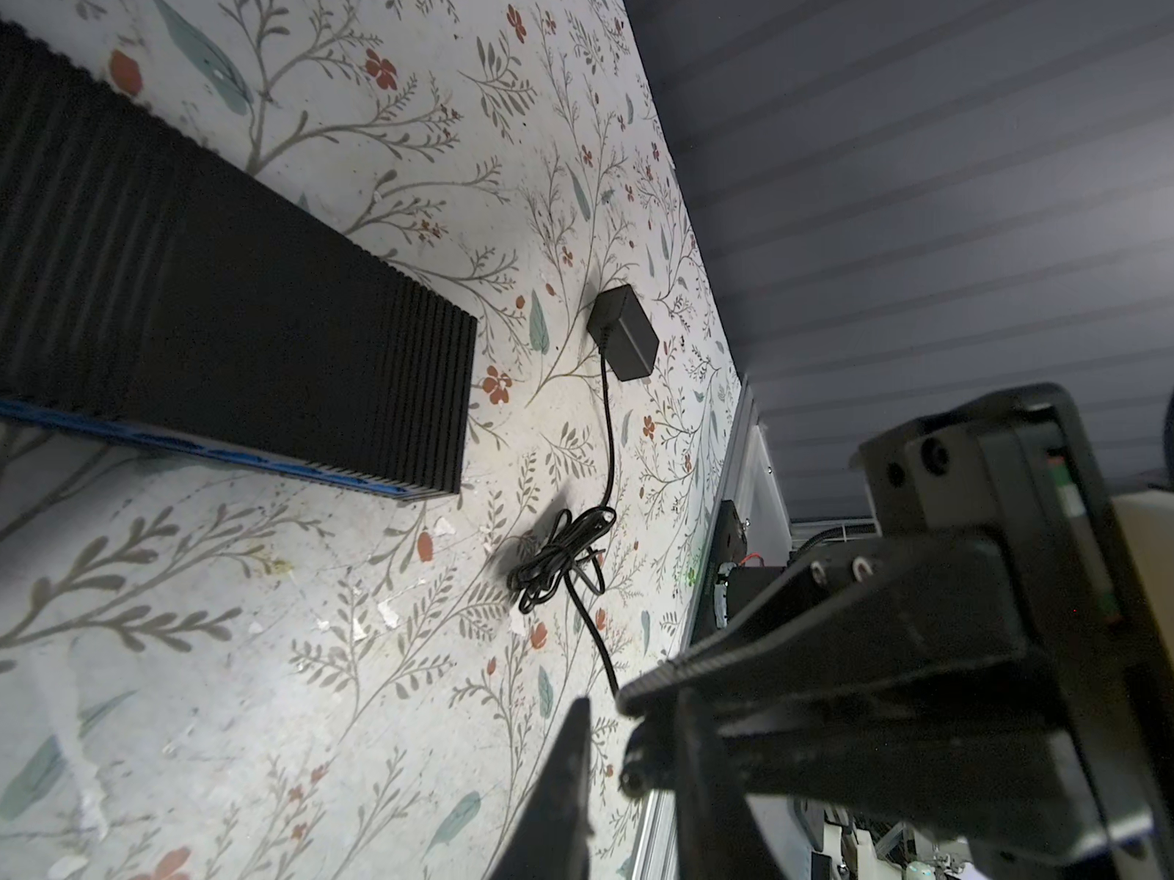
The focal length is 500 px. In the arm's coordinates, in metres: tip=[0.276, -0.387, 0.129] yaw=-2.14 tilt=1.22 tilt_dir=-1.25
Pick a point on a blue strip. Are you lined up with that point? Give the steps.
Blue strip: at (58, 419)
Where the gripper would land if lowered vertically: (296, 697)
Offset right in the picture ≈ -0.069 m
Offset up in the picture ≈ 0.053 m
Picture right, in the arm's axes = (cos(yaw), sin(yaw)) = (cos(-2.14), sin(-2.14)) = (-0.539, -0.842)
Picture up, in the arm's axes = (-sin(yaw), cos(yaw)) = (0.842, -0.539)
Move = offset right × picture right + offset up × picture up = -0.069 × (-0.539, -0.842) + 0.053 × (0.842, -0.539) = (0.082, 0.030) m
Target = tip + move = (0.276, -0.387) + (0.082, 0.030) = (0.358, -0.357) m
Length of the move = √(0.082² + 0.030²) = 0.087 m
Lined up (within 0.02 m)? 0.087 ≥ 0.02, so no
